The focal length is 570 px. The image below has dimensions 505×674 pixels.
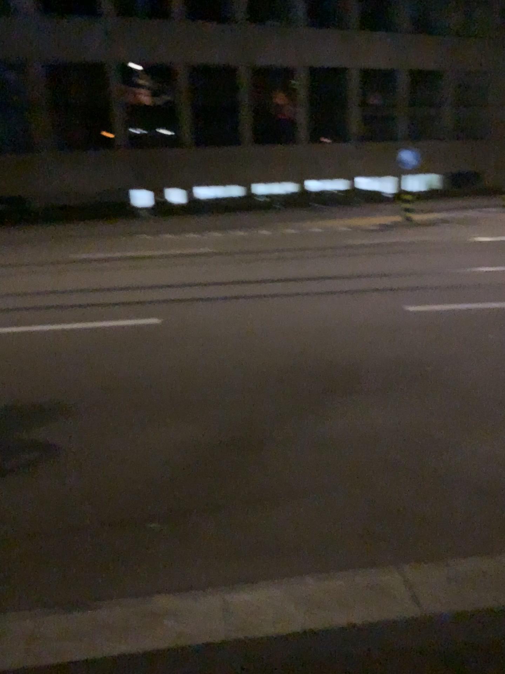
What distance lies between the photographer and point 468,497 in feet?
9.58

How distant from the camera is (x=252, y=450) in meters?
3.52

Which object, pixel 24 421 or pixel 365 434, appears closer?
pixel 365 434

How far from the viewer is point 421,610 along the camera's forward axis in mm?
2072

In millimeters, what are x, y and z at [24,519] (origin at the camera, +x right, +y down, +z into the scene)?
(-1198, 994, 2973)

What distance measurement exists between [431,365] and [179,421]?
81.8 inches

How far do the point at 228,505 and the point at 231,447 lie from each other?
63 centimetres

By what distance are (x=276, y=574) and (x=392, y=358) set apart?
2.67m

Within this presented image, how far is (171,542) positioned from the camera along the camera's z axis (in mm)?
2703

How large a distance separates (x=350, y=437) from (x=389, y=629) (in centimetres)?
165

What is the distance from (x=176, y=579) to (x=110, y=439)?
1497 millimetres

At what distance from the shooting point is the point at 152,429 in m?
3.88

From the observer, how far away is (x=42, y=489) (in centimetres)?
323

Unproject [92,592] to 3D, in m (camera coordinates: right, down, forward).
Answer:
(-0.67, 1.10, 2.37)

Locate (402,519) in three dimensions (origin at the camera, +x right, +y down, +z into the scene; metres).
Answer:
(0.74, 0.92, 2.77)

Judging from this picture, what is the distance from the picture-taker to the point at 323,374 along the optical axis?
456 cm

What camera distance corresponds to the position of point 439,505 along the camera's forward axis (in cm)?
286

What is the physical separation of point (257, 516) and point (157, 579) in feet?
2.04

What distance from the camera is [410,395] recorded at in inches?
163
